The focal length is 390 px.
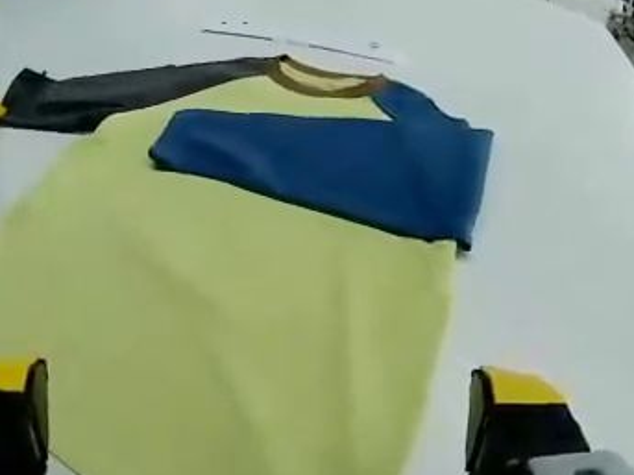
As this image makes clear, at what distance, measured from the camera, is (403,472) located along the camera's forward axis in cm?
17.5

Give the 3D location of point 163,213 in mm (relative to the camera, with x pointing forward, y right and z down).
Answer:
(277, -115, -17)

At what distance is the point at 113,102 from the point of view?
367 millimetres

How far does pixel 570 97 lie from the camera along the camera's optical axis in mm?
419

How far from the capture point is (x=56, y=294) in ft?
0.74

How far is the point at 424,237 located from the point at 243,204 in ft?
0.44

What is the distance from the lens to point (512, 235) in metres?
0.28

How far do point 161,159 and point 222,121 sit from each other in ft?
0.23

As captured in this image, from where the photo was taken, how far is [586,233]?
0.28 m

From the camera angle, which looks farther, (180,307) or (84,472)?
(180,307)

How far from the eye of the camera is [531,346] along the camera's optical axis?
0.22 meters

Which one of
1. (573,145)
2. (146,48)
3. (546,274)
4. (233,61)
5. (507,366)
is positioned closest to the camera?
(507,366)

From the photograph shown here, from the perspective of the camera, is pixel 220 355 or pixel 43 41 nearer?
pixel 220 355

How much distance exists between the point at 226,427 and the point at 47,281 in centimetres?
16.6

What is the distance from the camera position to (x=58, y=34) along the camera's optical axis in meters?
0.55

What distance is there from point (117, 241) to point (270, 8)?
498 mm

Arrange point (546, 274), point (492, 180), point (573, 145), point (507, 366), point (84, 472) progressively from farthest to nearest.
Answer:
1. point (573, 145)
2. point (492, 180)
3. point (546, 274)
4. point (507, 366)
5. point (84, 472)

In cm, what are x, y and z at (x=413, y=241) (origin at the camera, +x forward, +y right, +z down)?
(26.8, 6.7, 0.4)

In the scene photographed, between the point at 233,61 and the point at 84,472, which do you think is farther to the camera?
the point at 233,61

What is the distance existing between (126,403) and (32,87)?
442 millimetres

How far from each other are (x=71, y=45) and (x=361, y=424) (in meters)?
0.68

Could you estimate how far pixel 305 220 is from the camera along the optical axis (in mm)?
278

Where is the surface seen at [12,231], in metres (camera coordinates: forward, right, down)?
(0.255, -0.254, 0.003)
